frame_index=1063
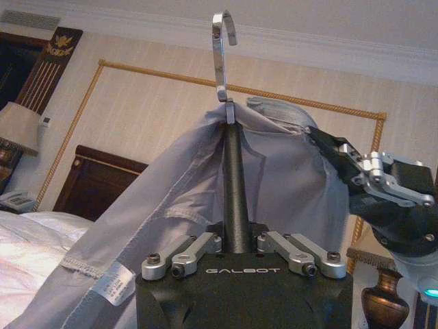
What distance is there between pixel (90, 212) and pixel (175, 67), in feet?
4.5 feet
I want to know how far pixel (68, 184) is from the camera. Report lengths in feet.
6.8 feet
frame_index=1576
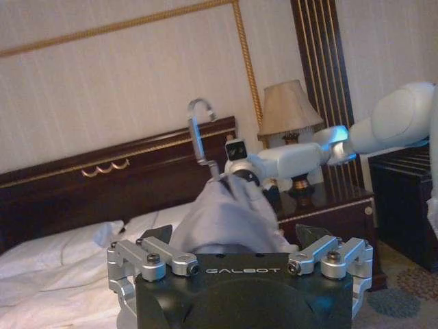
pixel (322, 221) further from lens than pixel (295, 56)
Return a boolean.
false
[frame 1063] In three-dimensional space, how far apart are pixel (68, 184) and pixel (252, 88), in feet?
5.3 feet
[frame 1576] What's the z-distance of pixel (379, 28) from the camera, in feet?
6.2 feet
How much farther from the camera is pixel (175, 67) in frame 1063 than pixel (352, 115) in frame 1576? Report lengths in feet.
1.1 feet
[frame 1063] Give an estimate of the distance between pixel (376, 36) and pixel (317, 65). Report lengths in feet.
1.4 feet
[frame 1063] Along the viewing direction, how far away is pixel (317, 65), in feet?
6.7 feet
